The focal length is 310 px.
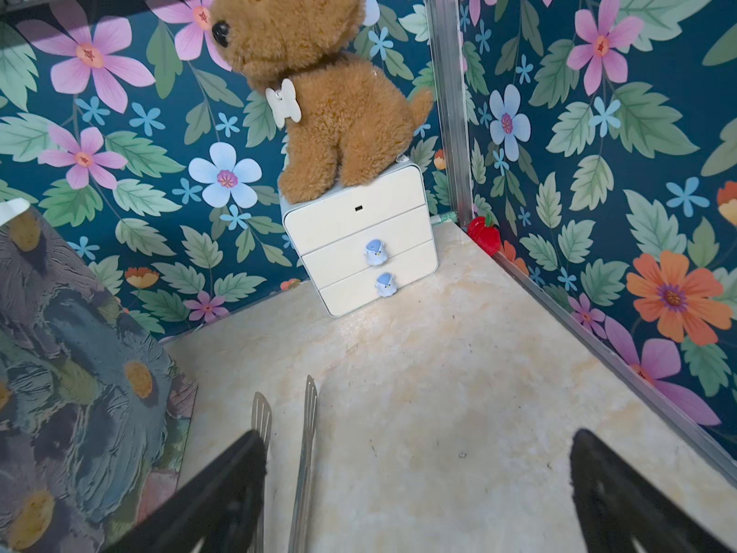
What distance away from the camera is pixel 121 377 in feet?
1.060

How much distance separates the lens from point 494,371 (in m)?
0.320

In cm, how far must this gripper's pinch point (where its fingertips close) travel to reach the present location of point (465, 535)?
20.8

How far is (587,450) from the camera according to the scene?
7.1 cm

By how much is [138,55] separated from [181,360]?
36.2 cm

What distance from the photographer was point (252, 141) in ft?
1.408

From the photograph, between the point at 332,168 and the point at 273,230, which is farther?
the point at 273,230

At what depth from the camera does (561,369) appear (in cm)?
29.9

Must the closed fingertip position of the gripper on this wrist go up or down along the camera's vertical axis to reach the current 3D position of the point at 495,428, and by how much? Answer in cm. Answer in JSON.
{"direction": "down", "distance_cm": 8.5}

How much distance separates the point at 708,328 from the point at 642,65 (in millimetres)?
216

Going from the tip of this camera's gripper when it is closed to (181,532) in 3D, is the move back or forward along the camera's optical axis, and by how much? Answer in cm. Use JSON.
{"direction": "back", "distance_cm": 2.7}

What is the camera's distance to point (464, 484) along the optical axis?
26.0 centimetres

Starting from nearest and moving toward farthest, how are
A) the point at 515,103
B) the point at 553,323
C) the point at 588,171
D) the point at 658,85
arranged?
the point at 658,85 < the point at 588,171 < the point at 553,323 < the point at 515,103

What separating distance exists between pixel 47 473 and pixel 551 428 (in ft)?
1.222

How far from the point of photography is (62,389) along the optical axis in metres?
0.263

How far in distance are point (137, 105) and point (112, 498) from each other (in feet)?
1.217

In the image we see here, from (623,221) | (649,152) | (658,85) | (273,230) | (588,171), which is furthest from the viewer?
(273,230)

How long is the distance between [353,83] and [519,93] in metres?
0.211

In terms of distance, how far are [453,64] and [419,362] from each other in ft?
1.339

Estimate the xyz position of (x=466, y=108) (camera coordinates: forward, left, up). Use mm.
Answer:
(475, -160, 253)

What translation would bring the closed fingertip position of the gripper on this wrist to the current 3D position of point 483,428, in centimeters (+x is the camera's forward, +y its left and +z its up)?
(19.1, -9.3, -8.6)

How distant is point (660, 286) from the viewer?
0.262m

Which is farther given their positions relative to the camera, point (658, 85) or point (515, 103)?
point (515, 103)

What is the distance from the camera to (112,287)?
50.4 centimetres

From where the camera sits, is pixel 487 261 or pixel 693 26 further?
pixel 487 261

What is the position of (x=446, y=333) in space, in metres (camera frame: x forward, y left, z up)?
(0.376, -0.100, -0.066)

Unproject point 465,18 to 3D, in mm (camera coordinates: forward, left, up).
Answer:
(405, -135, 333)
